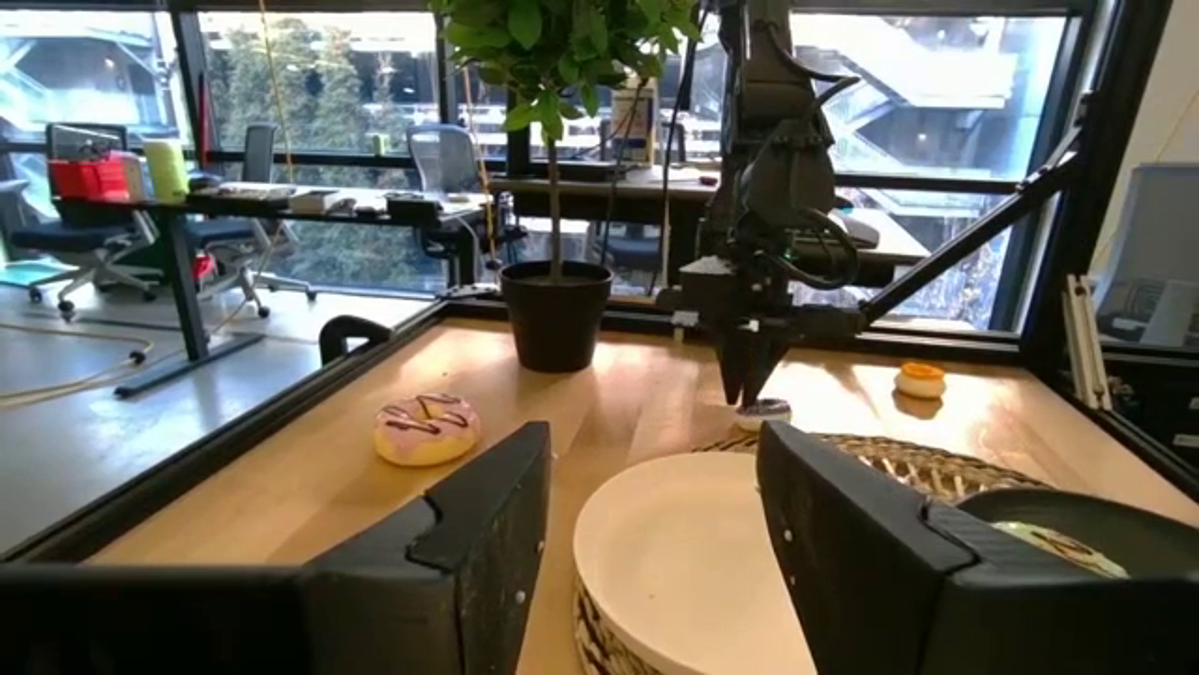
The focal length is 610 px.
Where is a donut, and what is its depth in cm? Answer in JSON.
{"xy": [426, 424], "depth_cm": 43.8}
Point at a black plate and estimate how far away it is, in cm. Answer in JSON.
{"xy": [1147, 542], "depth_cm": 34.0}
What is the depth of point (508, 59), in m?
0.464
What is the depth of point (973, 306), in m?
2.932
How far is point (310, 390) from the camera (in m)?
0.519
